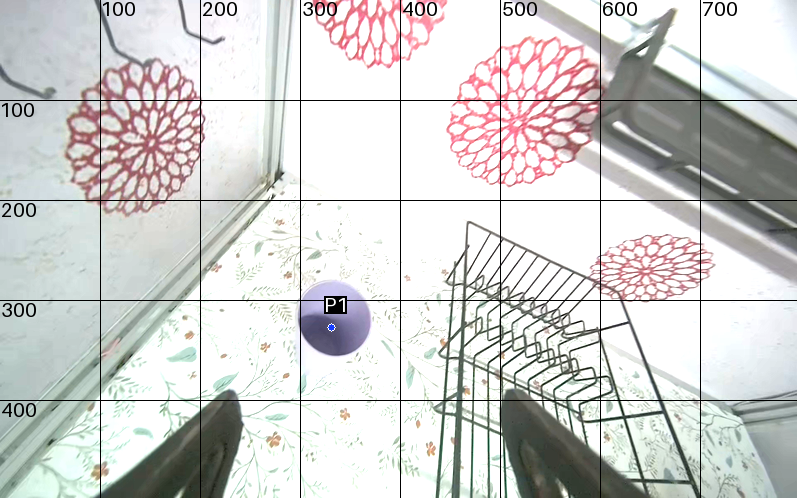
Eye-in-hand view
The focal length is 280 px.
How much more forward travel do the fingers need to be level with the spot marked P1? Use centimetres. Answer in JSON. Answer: {"result_cm": 25.3}
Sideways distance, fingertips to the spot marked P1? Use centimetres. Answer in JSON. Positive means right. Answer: {"right_cm": -5.9}
